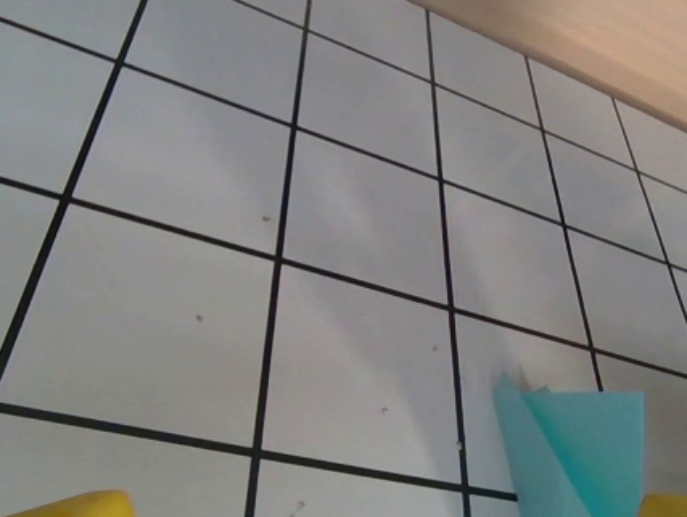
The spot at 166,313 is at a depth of 276 millimeters.
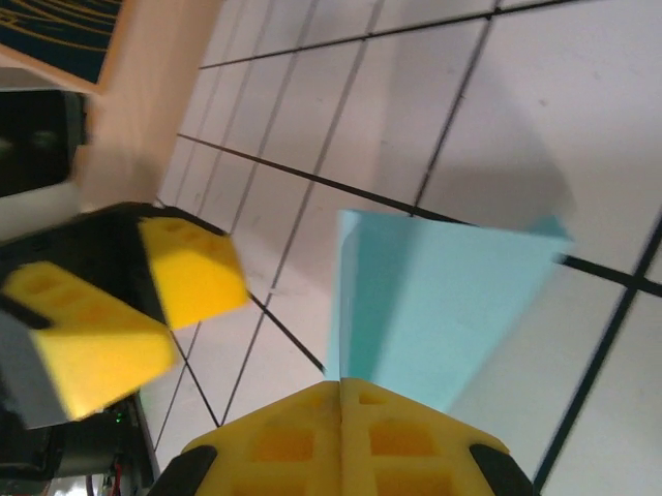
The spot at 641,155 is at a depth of 132 millimeters.
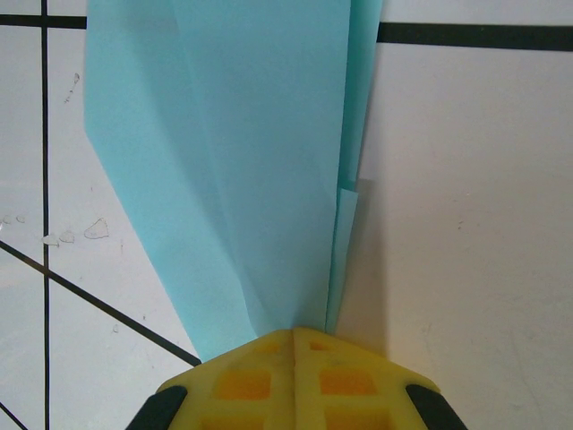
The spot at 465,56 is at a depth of 66 millimeters.
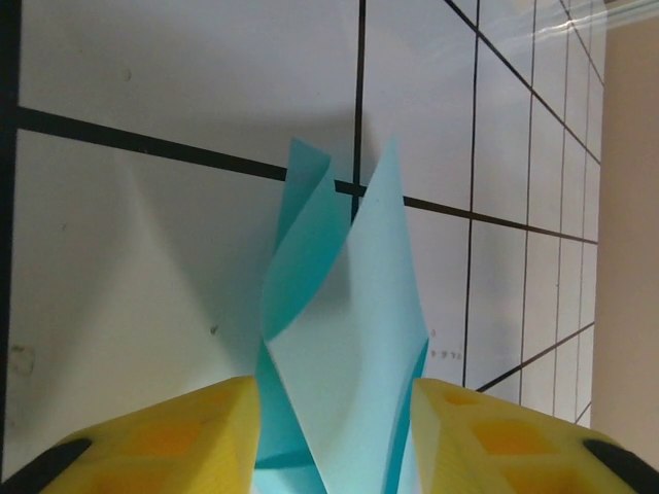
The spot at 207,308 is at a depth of 102 millimeters.
